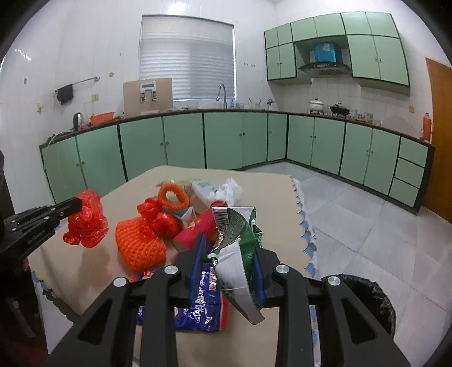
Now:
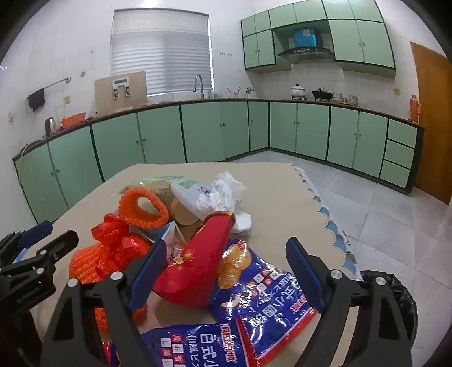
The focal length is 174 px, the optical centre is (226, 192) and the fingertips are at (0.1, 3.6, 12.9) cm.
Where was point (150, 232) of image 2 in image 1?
[176, 211]
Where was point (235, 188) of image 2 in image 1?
[236, 190]
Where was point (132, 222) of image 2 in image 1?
[165, 203]
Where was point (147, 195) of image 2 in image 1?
[177, 188]
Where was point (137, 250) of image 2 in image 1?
[167, 220]
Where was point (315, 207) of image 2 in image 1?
[297, 220]
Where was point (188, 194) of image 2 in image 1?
[203, 191]
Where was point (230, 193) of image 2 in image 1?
[231, 193]
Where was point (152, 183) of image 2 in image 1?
[179, 182]
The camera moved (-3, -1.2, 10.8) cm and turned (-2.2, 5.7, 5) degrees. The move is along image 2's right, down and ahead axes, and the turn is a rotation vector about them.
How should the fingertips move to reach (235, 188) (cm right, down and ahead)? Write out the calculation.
Match in image 1: (236, 190)
Lens distortion: small
Without the rotation = (236, 190) rotated by (2.2, -5.7, -5) degrees = (218, 183)
Parallax in x = 218 - 235 = -17 px
Pixels from centre = 218 - 226 = -8 px
Depth = (focal length · move right - pixels from centre · move ahead) / parallax = (174 · (-3) - (-8) · 10.8) / (-17) = (-522 - (-86.4)) / (-17) = -435.6 / (-17) = 25.6 cm
Right of the camera = (x - centre x) · depth / focal length = (235 - 226) · 25.6 / 174 = 1.3 cm
Down from the camera = (y - centre y) · depth / focal length = (188 - 192) · 25.6 / 174 = -0.6 cm
Offset = (right, down, depth) - fingertips = (1.3, -0.6, 25.6) - (0.1, 3.6, 12.9) = (1.2, -4.2, 12.7) cm
If I closed now, would that point be between the fingertips? no
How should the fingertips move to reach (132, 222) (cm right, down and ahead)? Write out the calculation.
Match in image 1: (165, 203)
Lens distortion: too large to triangulate
Estimated depth ≈ 15.8 cm
Right of the camera ≈ -9.7 cm
Down from the camera ≈ 3.1 cm
Offset = (right, down, depth) - fingertips = (-9.7, 3.1, 15.8) - (0.1, 3.6, 12.9) = (-9.8, -0.5, 2.9) cm
If I closed now, would that point be between the fingertips? no
